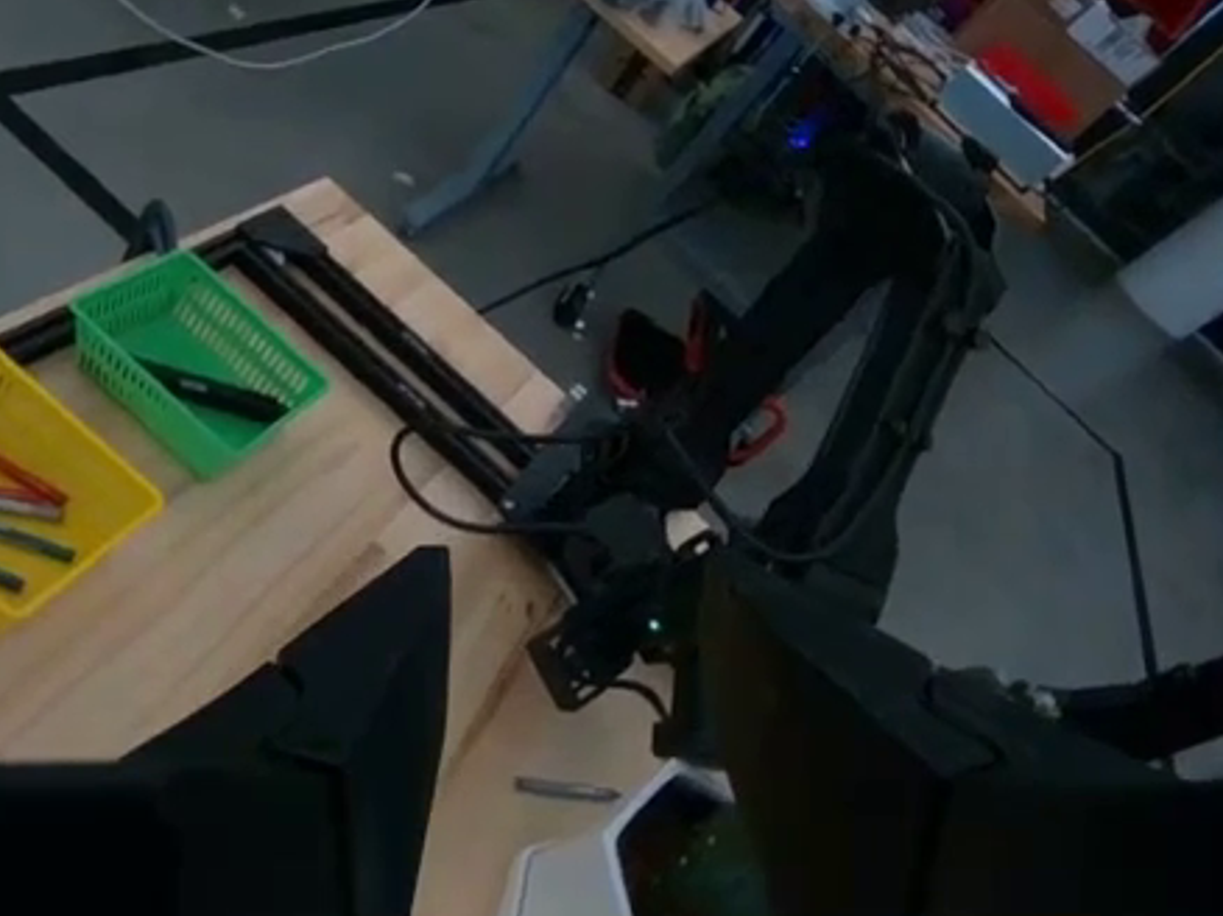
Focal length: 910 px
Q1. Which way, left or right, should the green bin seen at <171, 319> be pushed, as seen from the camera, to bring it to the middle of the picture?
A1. Right.

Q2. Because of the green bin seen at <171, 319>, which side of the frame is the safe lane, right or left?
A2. Right.

